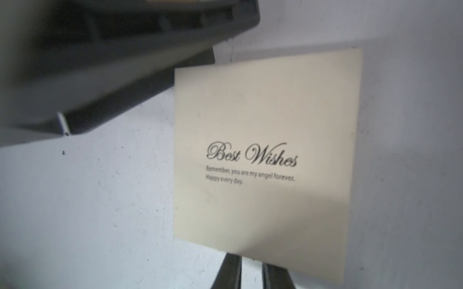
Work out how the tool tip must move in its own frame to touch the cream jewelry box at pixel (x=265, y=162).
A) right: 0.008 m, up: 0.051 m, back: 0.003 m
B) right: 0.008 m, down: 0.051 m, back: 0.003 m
A
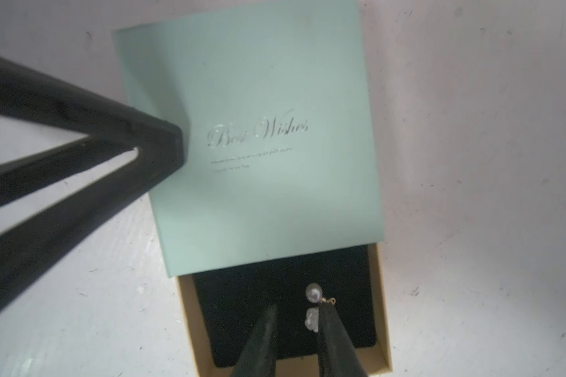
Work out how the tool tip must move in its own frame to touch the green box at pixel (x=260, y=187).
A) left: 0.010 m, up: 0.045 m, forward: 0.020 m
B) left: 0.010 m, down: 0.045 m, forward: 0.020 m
A
